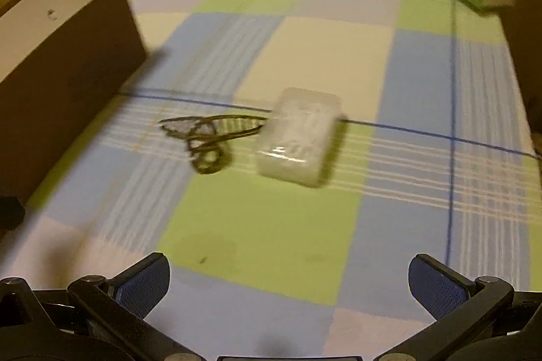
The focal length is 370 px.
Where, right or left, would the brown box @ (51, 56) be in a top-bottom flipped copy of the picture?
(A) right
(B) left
(B)
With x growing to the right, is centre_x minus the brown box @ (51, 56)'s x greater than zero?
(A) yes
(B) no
(A)
